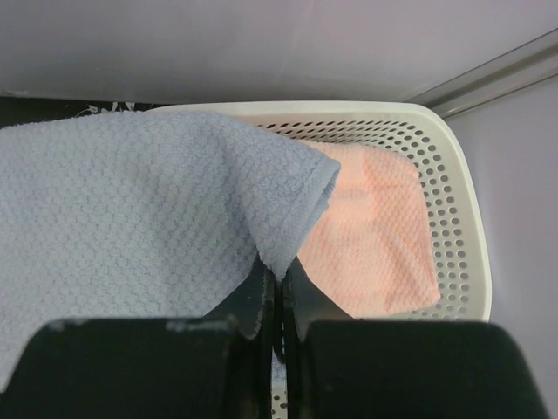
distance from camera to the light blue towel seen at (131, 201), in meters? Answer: 0.149 m
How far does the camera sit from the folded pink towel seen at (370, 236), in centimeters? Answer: 25.5 cm
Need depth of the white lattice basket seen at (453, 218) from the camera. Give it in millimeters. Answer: 356 mm
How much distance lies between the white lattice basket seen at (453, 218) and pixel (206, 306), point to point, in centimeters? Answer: 30.1 cm
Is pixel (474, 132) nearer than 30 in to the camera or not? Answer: yep
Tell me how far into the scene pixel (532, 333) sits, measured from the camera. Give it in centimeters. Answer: 31.7 cm
